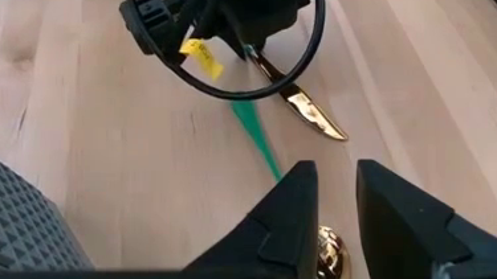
In standard pixel coordinates, does the yellow tag seen at [195, 48] have a larger x-coordinate than the knife seen at [294, 97]?
=> no
Suppose a haze effect is added that grows stronger toward the top of the picture; which of the knife seen at [294, 97] or the yellow tag seen at [195, 48] looks hazier?
=> the yellow tag
